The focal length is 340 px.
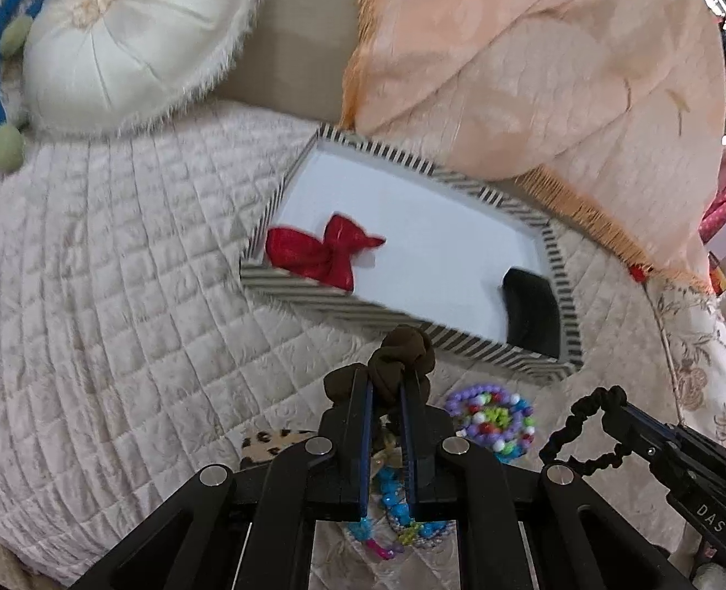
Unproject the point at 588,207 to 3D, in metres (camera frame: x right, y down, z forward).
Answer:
(0.378, -0.150, 0.469)

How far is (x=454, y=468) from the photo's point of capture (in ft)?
0.225

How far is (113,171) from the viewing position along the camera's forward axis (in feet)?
0.946

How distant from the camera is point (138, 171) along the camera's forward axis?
299 mm

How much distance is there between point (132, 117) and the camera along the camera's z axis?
0.300 metres

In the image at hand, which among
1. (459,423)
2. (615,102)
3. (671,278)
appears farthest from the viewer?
(671,278)

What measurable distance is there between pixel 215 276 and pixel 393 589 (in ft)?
0.898

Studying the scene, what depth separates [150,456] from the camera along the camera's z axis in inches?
6.73

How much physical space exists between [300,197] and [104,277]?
20.8 centimetres

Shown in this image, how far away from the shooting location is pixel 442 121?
42.7 cm

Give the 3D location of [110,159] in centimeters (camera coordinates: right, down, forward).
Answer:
(-30.1, -16.0, 29.6)

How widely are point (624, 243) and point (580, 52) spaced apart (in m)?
0.375

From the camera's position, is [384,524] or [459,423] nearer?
[384,524]

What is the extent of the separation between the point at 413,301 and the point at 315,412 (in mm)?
136

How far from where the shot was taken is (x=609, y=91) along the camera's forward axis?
0.336 m

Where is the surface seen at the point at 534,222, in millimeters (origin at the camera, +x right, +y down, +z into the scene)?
(235, -101, 420)

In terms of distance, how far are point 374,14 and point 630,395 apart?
0.611 meters

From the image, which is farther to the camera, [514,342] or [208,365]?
[514,342]

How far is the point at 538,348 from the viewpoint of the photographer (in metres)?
0.286

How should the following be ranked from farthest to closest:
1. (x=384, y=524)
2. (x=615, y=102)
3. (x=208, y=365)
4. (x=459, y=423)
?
(x=615, y=102) > (x=459, y=423) > (x=208, y=365) > (x=384, y=524)

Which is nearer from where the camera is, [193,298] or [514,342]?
[193,298]

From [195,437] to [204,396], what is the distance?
30 mm

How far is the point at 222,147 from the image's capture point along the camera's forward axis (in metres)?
0.360
